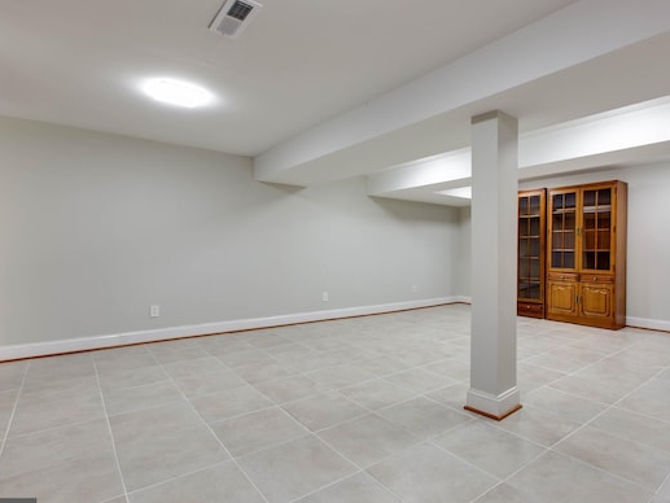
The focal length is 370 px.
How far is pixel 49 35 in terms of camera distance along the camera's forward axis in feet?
7.75

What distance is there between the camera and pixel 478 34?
6.98 ft

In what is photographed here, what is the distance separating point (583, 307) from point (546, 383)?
2881 mm

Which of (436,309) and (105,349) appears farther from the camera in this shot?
(436,309)

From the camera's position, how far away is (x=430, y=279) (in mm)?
7298

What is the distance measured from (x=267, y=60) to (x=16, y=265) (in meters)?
3.34

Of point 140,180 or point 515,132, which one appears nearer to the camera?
point 515,132

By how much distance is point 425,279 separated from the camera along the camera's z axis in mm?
7221

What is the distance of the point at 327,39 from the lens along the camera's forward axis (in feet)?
7.46

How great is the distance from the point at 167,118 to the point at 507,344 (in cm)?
367

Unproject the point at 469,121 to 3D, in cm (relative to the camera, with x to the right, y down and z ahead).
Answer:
(100, -96, 267)

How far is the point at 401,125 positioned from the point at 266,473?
247 cm

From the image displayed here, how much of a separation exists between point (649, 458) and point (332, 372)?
2308 millimetres

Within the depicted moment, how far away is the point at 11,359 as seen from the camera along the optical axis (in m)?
3.89

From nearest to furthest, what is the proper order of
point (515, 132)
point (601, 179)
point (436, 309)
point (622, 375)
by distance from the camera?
point (515, 132)
point (622, 375)
point (601, 179)
point (436, 309)

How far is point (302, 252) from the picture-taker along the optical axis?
5727 mm

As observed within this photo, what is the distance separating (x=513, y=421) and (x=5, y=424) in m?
3.27

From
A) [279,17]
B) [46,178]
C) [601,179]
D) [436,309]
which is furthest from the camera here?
[436,309]

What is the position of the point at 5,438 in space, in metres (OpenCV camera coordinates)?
(-1.93, 1.10, 2.35)

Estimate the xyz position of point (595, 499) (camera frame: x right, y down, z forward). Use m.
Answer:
(1.18, 1.12, 1.60)

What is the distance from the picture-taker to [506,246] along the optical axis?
8.24 feet

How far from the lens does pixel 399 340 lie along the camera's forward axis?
4582 mm

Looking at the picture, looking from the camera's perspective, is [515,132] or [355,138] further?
[355,138]
